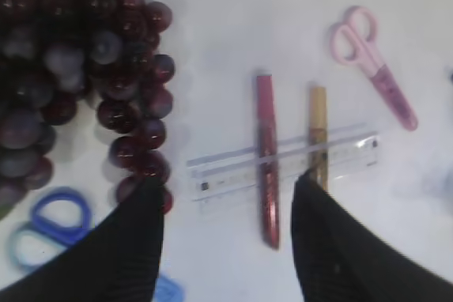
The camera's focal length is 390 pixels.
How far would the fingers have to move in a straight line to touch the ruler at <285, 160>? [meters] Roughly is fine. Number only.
0.18
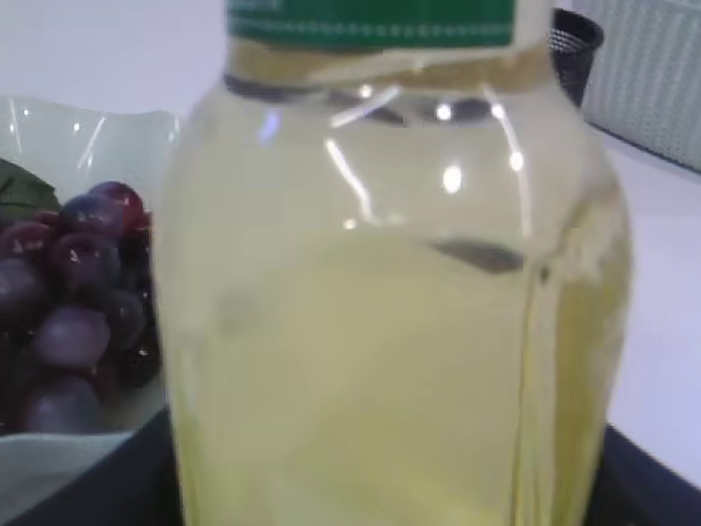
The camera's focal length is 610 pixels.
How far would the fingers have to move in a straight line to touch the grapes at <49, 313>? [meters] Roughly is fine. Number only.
0.10
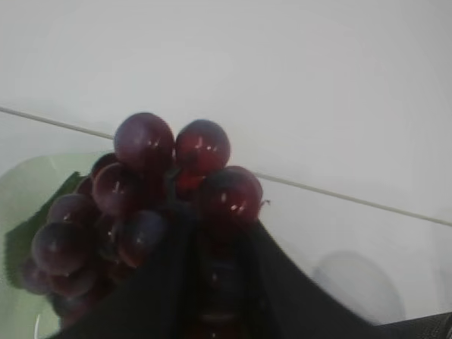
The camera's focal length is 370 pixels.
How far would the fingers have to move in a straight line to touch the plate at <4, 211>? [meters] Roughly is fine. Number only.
0.17
